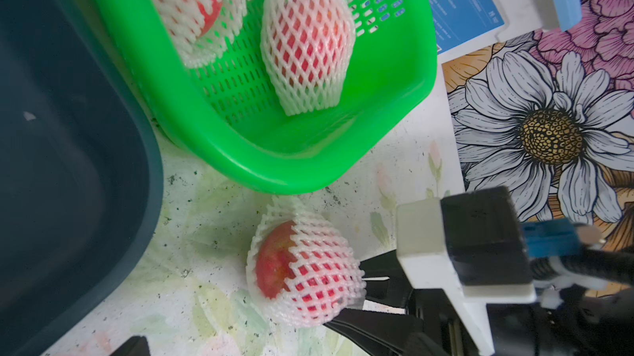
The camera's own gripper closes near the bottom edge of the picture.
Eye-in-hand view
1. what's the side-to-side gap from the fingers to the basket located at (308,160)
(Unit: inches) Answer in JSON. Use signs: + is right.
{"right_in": 0.5}
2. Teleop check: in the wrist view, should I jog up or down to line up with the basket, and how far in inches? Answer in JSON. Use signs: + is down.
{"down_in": -1.9}
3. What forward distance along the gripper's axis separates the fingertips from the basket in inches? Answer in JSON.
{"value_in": 2.1}
